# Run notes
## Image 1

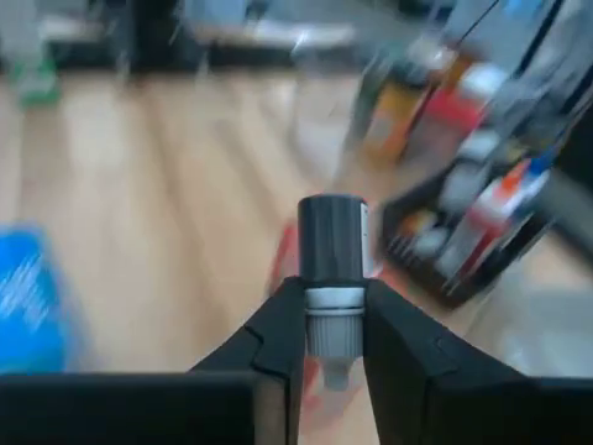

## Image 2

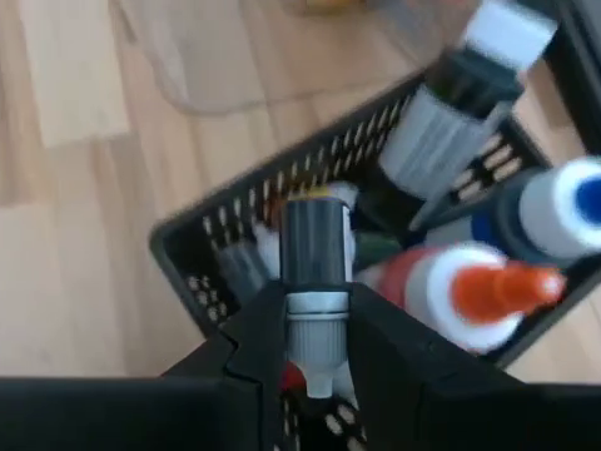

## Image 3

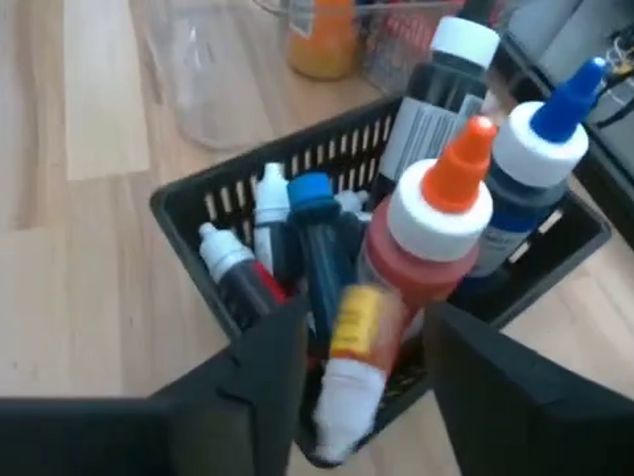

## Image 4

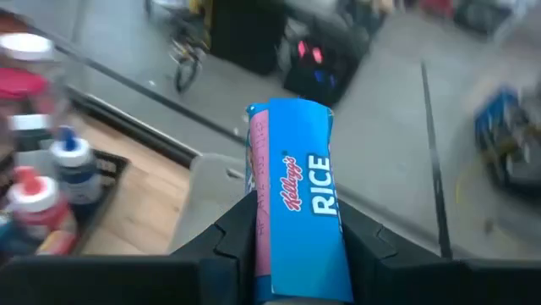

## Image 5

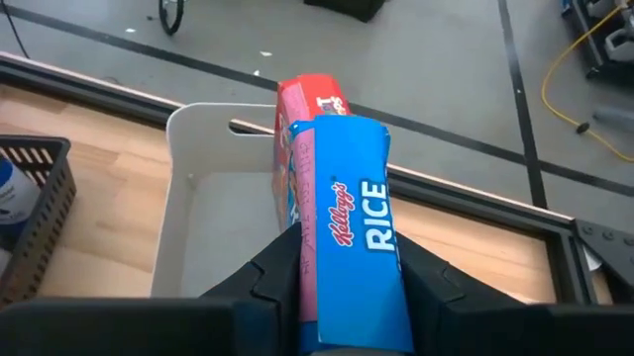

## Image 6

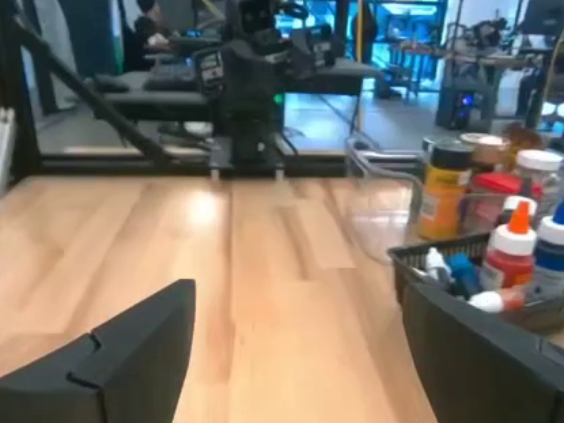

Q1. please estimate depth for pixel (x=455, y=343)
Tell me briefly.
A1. Somewhere near 8.2 cm.

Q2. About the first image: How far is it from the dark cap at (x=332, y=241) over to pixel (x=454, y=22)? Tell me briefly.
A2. I get 462.2 cm.

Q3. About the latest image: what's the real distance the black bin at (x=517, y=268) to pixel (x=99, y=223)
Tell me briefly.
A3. About 46.3 cm.

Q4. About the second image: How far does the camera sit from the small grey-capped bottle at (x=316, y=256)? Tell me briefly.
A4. Roughly 9.9 cm from the viewpoint.

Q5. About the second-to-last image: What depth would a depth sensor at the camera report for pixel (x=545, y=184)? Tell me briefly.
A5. About 152.5 cm from the camera.

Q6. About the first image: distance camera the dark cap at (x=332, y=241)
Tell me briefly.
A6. Roughly 9.8 cm from the viewpoint.

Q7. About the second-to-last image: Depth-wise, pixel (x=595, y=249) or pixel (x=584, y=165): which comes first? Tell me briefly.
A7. It looks like pixel (x=595, y=249) is nearer.

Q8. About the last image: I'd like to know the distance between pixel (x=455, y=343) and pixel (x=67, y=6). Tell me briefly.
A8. Roughly 523.9 cm.

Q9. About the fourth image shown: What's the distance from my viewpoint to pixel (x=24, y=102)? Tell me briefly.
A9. Roughly 31.0 cm from the viewpoint.

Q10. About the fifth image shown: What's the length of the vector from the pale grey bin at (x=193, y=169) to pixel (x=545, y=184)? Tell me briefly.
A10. I get 173.9 cm.

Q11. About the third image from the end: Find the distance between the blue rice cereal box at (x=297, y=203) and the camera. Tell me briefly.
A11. Around 8.3 cm.

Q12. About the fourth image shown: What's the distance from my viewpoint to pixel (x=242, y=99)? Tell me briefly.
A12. The depth is 207.9 cm.

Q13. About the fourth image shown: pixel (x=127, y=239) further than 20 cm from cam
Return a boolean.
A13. True

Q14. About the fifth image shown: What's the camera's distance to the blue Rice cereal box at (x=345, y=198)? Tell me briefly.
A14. I'd say 8.8 cm.

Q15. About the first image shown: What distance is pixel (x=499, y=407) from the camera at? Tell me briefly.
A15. It's about 4.2 cm away.

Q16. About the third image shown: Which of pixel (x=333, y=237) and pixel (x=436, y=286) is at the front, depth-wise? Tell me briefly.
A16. The closer one is pixel (x=436, y=286).

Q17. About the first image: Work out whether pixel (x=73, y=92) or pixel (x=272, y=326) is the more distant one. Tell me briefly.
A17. Pixel (x=73, y=92) is further.

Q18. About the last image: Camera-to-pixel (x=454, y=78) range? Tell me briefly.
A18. 506.5 cm, roughly.

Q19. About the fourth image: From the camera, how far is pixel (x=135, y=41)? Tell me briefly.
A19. 225.4 cm.

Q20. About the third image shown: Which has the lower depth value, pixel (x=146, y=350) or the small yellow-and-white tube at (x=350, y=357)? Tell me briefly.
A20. The small yellow-and-white tube at (x=350, y=357), by the look of it.

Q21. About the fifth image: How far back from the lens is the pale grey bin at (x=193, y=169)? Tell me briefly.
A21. It's roughly 27.5 cm from the lens.

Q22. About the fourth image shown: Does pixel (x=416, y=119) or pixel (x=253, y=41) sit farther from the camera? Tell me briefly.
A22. Pixel (x=416, y=119) is the more distant one.

